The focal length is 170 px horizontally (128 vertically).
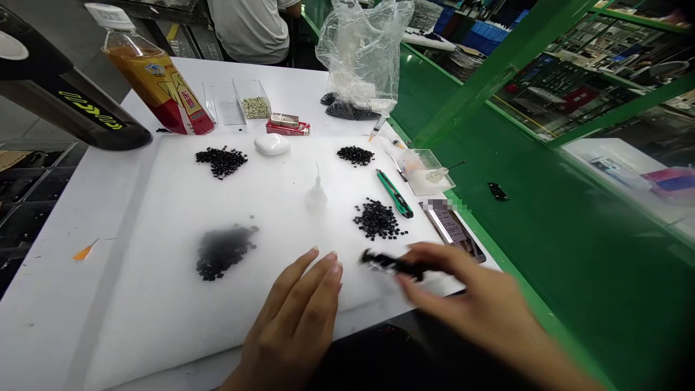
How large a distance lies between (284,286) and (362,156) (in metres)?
0.307

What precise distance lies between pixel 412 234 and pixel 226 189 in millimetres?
308

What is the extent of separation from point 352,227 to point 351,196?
70 mm

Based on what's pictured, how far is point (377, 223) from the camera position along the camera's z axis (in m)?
0.268

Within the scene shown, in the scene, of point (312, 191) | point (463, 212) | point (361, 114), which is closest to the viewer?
point (312, 191)

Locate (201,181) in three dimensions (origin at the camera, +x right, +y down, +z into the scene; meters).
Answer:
(-0.214, -0.027, 0.258)

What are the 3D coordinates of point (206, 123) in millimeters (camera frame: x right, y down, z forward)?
(-262, -182, 327)

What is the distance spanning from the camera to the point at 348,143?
14.90 inches

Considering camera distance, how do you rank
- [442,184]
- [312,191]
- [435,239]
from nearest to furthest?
1. [312,191]
2. [435,239]
3. [442,184]

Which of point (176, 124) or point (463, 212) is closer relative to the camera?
point (176, 124)

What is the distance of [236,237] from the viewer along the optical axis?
221 millimetres

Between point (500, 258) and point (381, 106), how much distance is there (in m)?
0.530

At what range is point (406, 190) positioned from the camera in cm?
33.1

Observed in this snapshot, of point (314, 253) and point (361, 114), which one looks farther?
point (361, 114)

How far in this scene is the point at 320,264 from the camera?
0.571ft

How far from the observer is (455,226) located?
0.317m

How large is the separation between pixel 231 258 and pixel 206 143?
0.265m

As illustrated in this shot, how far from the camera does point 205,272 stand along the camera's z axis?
196 mm

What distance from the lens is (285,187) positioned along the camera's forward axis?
0.280 meters

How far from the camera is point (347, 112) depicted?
446 mm

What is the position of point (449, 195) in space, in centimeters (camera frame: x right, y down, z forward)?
(24.6, 0.3, 38.3)

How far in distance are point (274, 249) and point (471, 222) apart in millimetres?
399

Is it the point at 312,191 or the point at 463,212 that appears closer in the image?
the point at 312,191
